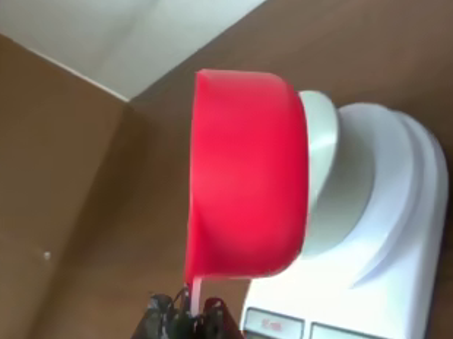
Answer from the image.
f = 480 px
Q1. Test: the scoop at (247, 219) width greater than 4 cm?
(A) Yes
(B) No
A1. B

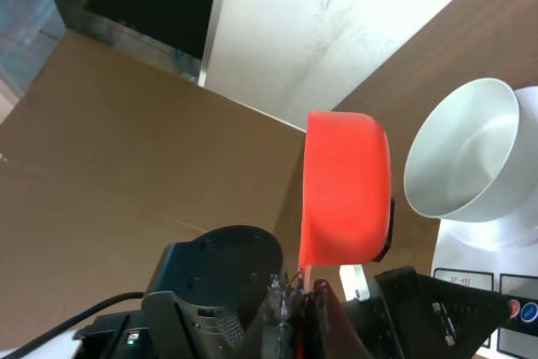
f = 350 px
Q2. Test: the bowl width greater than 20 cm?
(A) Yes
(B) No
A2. B

